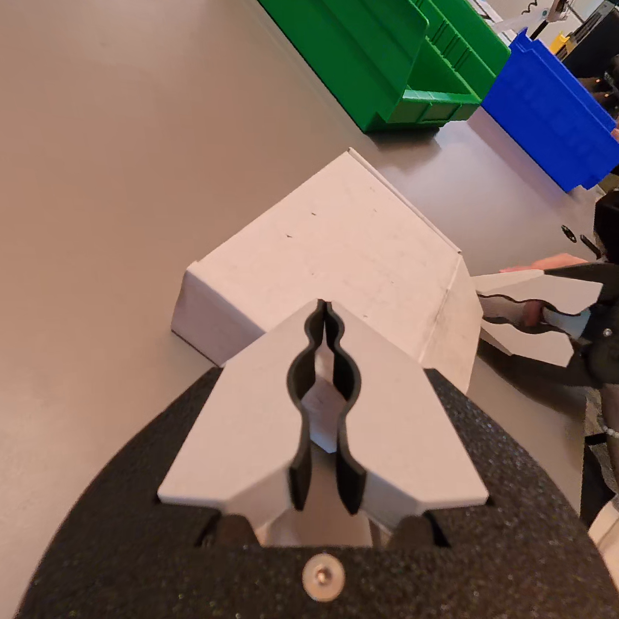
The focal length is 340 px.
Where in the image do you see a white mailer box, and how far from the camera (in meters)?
(328, 250), 0.175 meters

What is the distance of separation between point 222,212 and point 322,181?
7.0 centimetres

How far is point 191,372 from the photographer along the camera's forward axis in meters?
0.17

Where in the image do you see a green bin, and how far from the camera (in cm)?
(360, 19), 33.5 cm

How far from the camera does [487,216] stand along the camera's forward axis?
1.388 ft

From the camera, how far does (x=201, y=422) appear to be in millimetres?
79

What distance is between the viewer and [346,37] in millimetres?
351

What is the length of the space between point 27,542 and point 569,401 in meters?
0.39

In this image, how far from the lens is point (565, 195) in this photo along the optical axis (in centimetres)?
65.1

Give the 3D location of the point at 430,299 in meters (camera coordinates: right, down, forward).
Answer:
(0.068, -0.004, 0.190)

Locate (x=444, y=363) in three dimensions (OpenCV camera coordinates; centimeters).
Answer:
(7.1, 2.9, 17.2)

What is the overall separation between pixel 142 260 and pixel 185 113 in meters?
0.14

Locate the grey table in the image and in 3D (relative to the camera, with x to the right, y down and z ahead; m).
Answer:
[49,153], at (-0.136, -0.080, 0.198)

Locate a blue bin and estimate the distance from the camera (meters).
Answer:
[546, 113], 0.628 meters

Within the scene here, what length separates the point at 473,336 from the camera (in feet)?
0.68

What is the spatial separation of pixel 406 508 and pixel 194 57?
0.36m

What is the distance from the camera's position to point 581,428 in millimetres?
292

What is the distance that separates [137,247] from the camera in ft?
0.63

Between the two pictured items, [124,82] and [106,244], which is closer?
[106,244]

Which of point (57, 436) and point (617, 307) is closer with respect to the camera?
point (57, 436)
